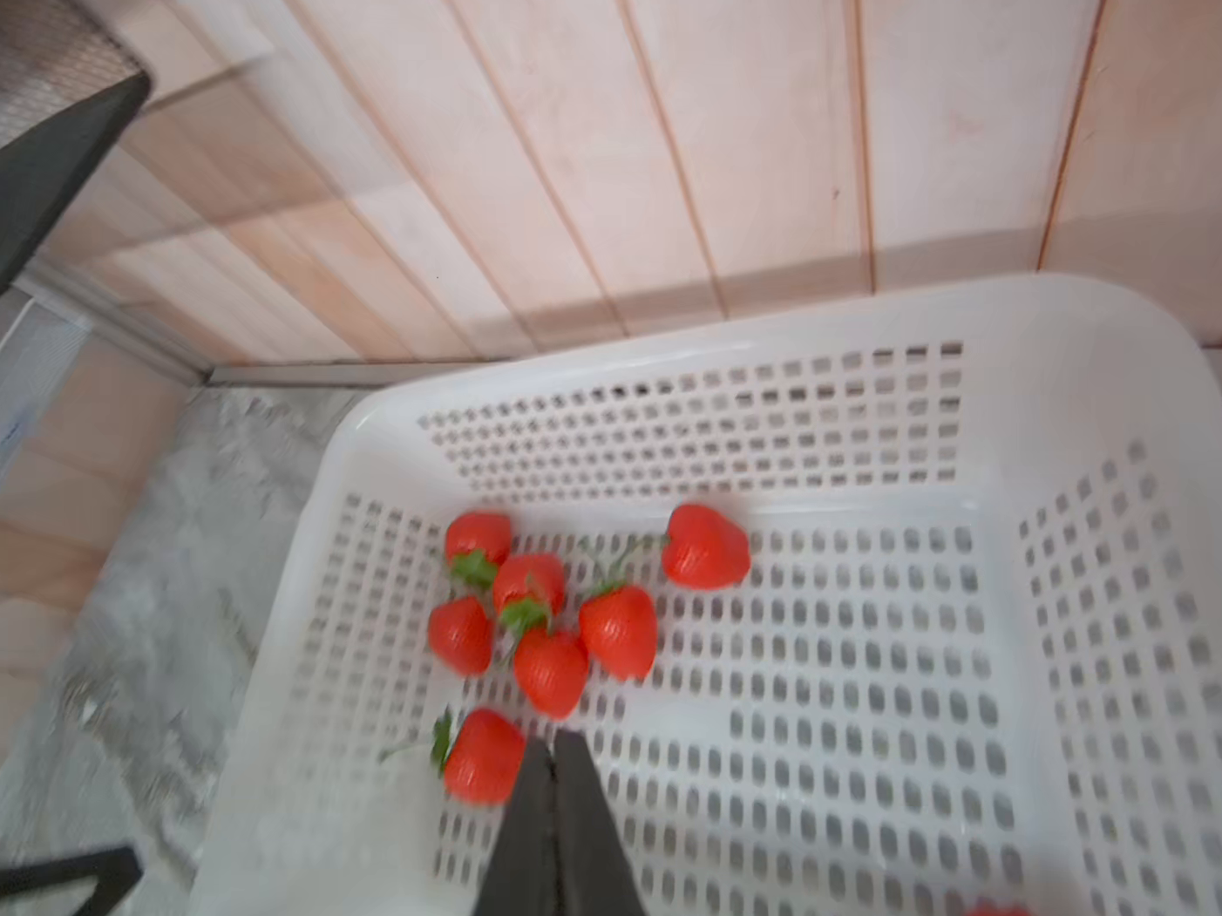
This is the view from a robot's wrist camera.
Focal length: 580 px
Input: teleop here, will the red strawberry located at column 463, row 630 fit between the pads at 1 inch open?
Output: no
